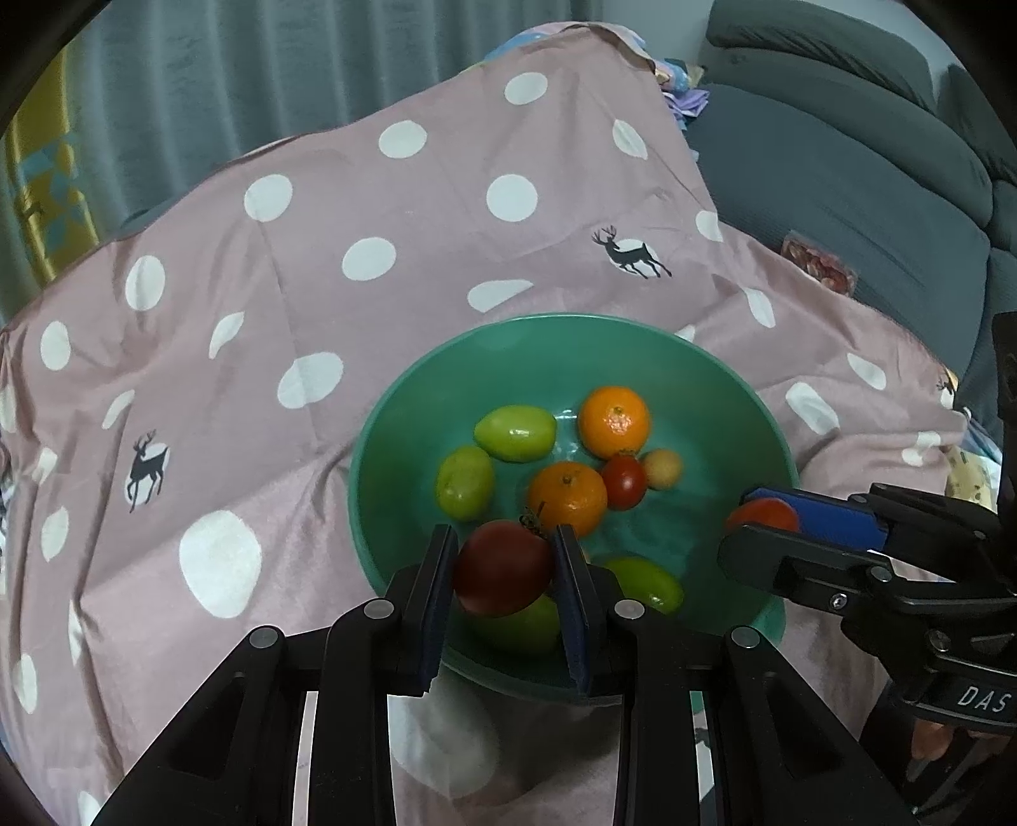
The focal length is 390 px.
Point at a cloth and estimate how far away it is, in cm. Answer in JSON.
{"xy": [192, 385], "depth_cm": 32.7}
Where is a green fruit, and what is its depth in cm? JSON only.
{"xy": [517, 431], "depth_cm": 23.6}
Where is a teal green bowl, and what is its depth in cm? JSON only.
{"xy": [538, 359], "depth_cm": 24.1}
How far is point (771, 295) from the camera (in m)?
0.437
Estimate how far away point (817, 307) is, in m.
0.394
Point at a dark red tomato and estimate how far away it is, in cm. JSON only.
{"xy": [623, 474], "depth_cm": 21.1}
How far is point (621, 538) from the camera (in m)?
0.212
